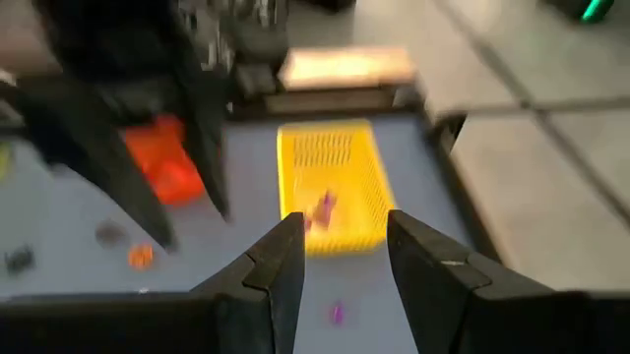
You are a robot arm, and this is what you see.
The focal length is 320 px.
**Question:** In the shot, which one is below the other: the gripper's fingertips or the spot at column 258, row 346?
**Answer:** The spot at column 258, row 346

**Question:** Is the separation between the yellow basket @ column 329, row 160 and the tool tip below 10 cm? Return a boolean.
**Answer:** False

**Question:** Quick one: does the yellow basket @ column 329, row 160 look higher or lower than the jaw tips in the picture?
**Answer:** Higher

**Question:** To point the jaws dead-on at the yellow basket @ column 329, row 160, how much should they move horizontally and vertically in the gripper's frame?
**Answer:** Right: 1.1 cm, down: 7.4 cm

